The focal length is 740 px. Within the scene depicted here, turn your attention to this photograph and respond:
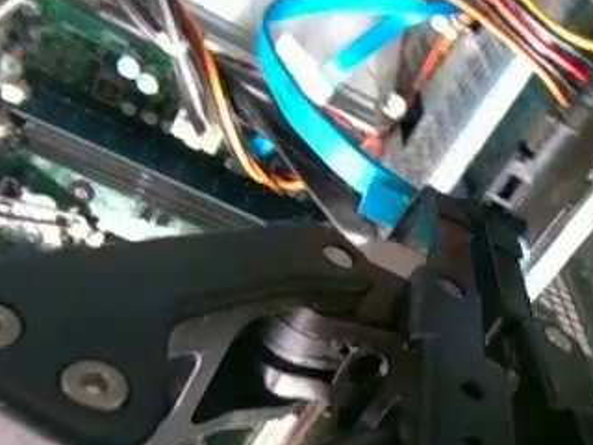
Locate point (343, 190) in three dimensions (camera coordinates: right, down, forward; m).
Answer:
(0.019, -0.012, 0.283)

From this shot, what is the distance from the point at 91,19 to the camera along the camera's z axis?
32.2 cm

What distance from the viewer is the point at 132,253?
0.308 ft

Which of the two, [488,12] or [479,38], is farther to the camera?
[479,38]

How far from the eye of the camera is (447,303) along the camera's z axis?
0.362ft

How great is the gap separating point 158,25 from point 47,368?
20.8 cm

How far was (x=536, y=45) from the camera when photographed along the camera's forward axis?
17.0 centimetres

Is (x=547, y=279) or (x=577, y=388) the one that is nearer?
(x=577, y=388)

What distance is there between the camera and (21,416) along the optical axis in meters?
0.068

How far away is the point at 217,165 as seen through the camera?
1.105ft

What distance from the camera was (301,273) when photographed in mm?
103

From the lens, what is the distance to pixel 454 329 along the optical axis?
10.4 centimetres

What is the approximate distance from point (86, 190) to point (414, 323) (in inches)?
11.20

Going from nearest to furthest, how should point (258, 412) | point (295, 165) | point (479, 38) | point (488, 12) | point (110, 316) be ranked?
point (110, 316)
point (258, 412)
point (488, 12)
point (479, 38)
point (295, 165)

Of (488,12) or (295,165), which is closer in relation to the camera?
(488,12)

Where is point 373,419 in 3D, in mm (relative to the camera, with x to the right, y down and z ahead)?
(10, 25, 92)

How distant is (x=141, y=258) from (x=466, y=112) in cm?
13.5

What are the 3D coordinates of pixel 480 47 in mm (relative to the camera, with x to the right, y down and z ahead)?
(56, -53, 222)

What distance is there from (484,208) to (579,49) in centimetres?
5.2

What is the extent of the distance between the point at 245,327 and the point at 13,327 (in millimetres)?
36

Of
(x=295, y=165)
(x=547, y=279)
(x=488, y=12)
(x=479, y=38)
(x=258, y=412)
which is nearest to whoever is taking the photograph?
(x=258, y=412)

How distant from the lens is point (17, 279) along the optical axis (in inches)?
3.26
